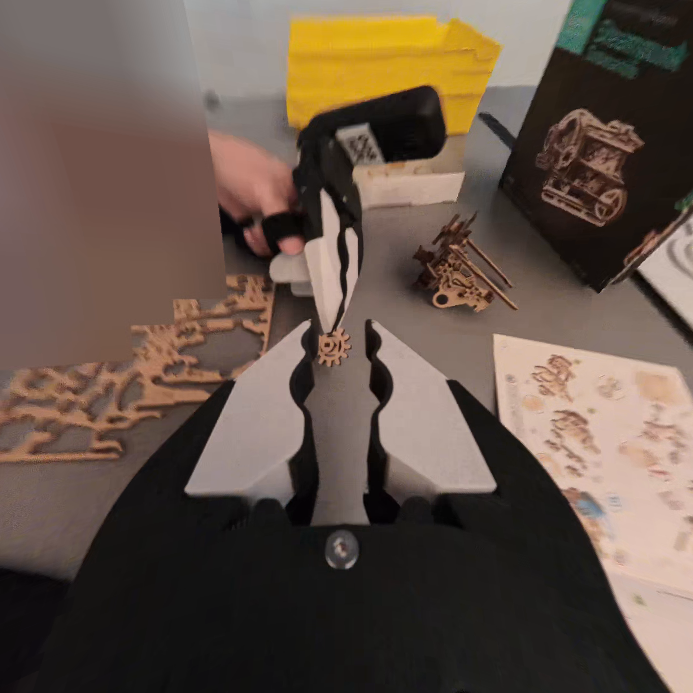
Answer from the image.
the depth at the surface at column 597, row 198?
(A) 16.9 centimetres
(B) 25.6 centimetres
B
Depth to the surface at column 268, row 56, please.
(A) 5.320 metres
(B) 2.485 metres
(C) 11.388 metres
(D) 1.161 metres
D
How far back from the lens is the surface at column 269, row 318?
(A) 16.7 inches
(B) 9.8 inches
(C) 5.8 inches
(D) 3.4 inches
B
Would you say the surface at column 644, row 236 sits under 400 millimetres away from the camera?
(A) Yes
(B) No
A
